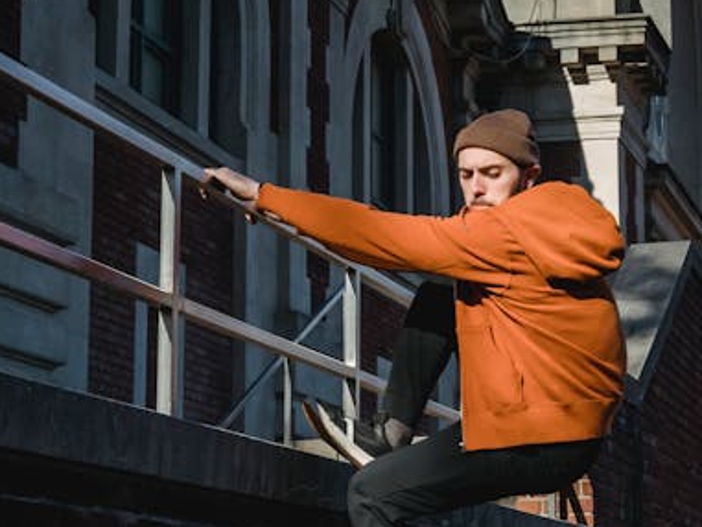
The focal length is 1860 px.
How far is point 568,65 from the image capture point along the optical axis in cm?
2438

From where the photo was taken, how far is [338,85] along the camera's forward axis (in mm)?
17811

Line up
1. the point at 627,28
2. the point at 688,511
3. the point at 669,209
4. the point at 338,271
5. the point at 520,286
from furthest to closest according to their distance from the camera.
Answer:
1. the point at 669,209
2. the point at 627,28
3. the point at 338,271
4. the point at 688,511
5. the point at 520,286

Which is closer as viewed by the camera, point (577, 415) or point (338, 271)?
point (577, 415)

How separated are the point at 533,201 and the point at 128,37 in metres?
8.71

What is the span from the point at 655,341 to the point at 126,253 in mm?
3706

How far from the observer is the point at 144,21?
14330 millimetres

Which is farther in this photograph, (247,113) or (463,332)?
(247,113)

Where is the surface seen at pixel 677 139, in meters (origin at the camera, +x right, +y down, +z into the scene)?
(5.72, -2.18, 32.89)

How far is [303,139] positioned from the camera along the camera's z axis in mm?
16483

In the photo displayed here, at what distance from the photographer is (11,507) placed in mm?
4585

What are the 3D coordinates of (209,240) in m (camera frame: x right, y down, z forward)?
(-1.13, -0.18, 14.80)

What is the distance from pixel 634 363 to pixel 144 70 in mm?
4551

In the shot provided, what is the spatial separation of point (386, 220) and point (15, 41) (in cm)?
673

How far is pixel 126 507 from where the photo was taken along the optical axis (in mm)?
5163

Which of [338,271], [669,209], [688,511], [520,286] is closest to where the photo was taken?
[520,286]

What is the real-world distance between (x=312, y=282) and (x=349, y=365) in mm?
9432

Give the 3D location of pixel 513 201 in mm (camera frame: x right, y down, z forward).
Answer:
(439, -167, 5058)

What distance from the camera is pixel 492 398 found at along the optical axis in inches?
201

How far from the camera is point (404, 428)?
5.74m

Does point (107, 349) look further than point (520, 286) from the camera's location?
Yes

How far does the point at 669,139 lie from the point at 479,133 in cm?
2748

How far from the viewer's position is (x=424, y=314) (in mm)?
5592
